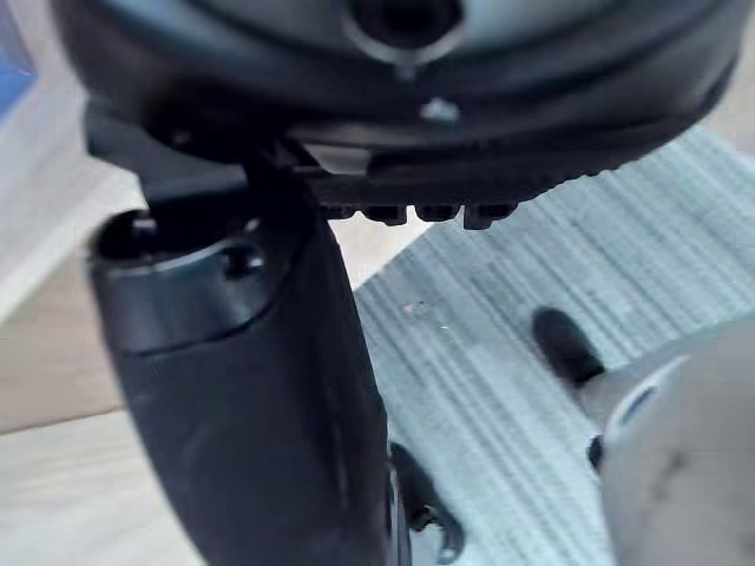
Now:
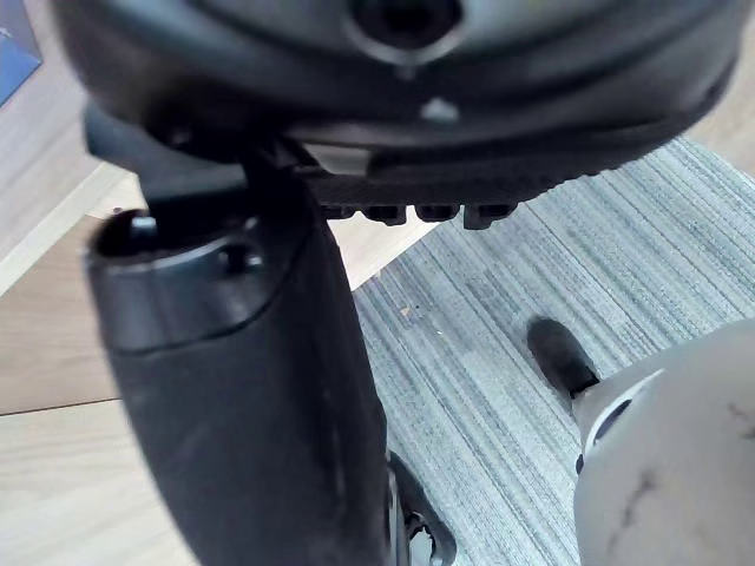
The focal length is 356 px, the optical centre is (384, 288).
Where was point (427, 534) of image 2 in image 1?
[438, 526]
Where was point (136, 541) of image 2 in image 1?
[152, 550]
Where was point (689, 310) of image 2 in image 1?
[691, 296]
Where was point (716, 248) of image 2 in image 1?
[719, 233]
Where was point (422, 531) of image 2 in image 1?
[433, 523]
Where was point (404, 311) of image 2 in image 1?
[408, 308]
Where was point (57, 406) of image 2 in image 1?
[64, 420]
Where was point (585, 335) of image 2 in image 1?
[590, 324]
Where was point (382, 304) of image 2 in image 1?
[386, 301]
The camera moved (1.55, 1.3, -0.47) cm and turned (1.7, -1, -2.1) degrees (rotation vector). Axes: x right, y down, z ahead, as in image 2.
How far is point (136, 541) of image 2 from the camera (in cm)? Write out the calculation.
In image 1: (152, 550)
Lens distortion: small
Without the rotation = (152, 550) rotated by (-1.7, 1, 2.1) degrees = (146, 555)
Shift in y = 555 − 541 = 14 px
Pixels from centre = 555 − 288 = 267 px
Depth = (focal length × move down − pixels from centre × move ahead) / shift = (356 × 1.3 − 267 × (-0.47)) / 14 = (462.8 − (-125.49)) / 14 = 588.29 / 14 = 42.0 cm
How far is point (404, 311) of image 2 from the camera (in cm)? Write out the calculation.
In image 1: (408, 308)
Lens distortion: small
Without the rotation = (408, 308) rotated by (-1.7, 1, 2.1) degrees = (413, 320)
Shift in x = 413 − 404 = 9 px, too small to triangulate
Estimated depth ≈ 65.0 cm
